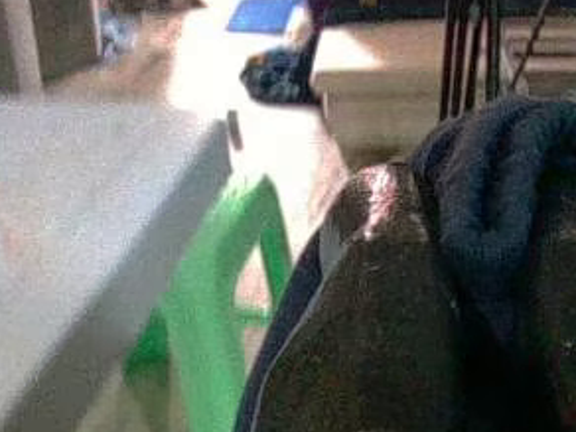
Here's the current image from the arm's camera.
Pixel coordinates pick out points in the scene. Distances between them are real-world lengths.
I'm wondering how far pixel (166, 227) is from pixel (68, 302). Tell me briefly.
The distance is about 8.1 centimetres.
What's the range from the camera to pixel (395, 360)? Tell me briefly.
6.2 centimetres.
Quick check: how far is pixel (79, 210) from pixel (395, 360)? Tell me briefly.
~33.8 centimetres
